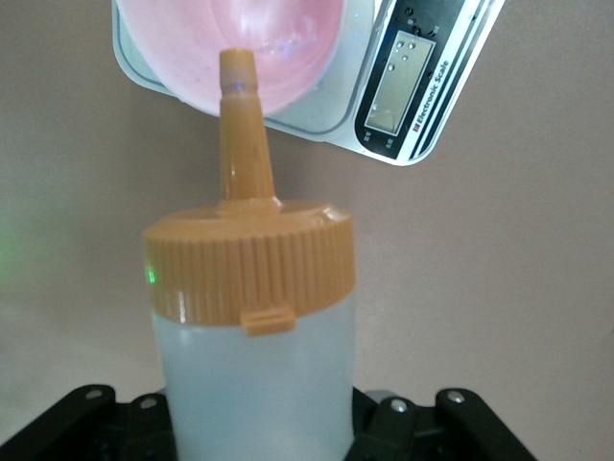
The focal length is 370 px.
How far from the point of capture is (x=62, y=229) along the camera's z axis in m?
0.347

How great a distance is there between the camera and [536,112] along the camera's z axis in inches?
8.88

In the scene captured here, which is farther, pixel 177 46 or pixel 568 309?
pixel 568 309

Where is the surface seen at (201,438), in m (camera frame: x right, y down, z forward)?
(-0.026, 0.049, 0.088)

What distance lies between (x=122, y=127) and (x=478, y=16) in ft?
0.819

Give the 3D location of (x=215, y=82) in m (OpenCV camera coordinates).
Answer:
(-0.038, -0.061, 0.151)

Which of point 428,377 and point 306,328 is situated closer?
point 306,328

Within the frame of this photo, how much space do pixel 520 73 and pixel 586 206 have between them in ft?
0.341

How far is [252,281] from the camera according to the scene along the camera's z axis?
0.072 meters

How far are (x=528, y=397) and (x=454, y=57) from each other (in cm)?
32.1

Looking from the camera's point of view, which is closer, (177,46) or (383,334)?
(177,46)

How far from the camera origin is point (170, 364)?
0.270ft

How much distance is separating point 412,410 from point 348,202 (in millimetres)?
188

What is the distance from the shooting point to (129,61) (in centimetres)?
21.7

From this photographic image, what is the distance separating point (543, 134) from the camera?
9.11 inches

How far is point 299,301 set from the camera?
0.077 meters

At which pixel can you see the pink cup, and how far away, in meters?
(257, 53), 0.194 meters

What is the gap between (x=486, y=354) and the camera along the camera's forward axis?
33.2 centimetres
